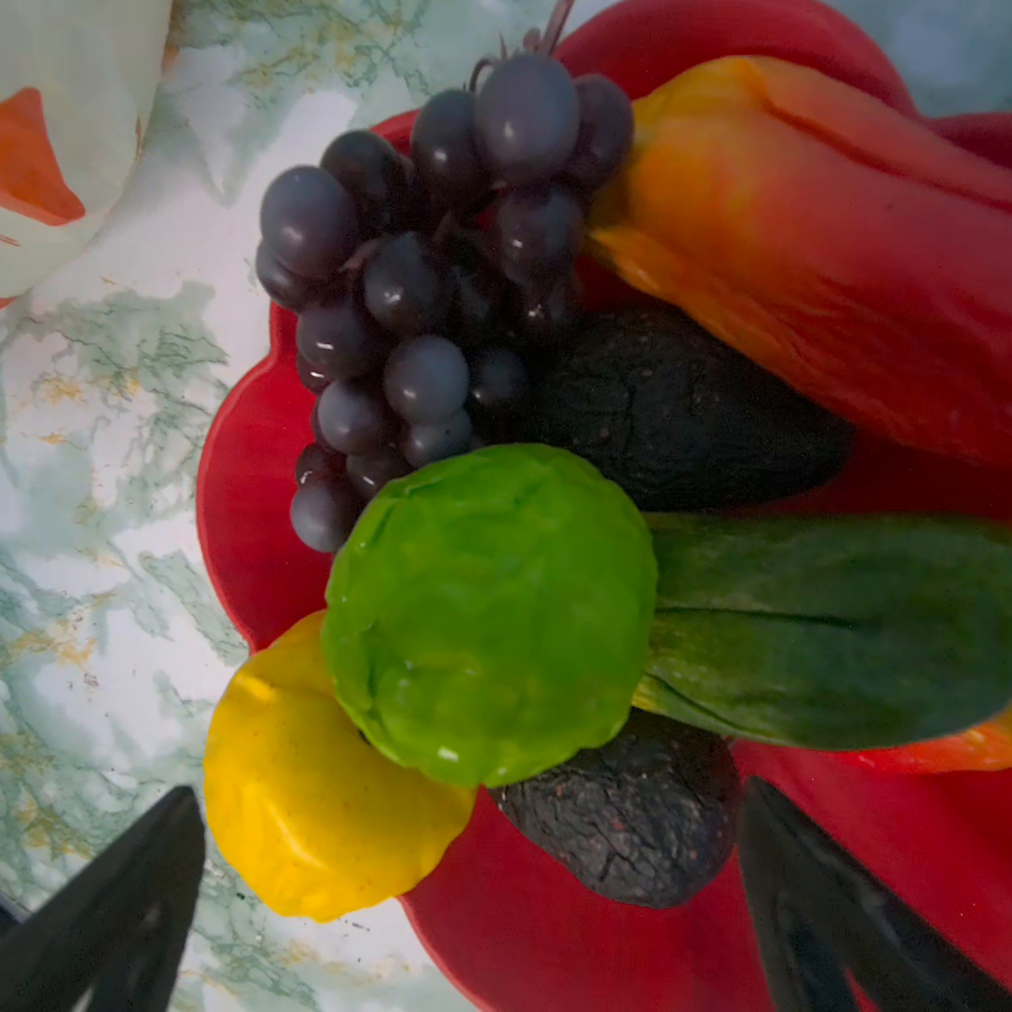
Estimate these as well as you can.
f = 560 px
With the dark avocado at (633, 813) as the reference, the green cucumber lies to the right in the picture.
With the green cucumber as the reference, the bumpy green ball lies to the left in the picture.
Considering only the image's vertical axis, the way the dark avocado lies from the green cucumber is down.
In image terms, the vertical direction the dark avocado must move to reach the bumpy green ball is up.
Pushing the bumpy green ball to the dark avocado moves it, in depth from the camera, farther
